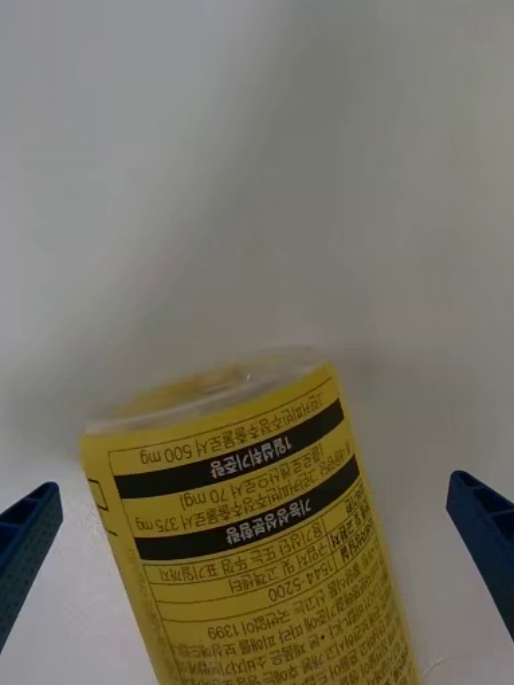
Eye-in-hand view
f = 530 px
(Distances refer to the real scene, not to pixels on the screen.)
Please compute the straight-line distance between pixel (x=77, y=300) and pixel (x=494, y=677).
~0.181 m.
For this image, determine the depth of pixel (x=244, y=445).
~0.104 m.
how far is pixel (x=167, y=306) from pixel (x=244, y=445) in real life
~0.066 m.
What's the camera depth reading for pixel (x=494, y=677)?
~0.172 m.
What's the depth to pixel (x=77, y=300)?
~0.155 m.
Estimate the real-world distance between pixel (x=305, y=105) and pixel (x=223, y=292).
~0.060 m.
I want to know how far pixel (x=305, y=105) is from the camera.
~0.153 m.
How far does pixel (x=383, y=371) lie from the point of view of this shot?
~0.161 m.
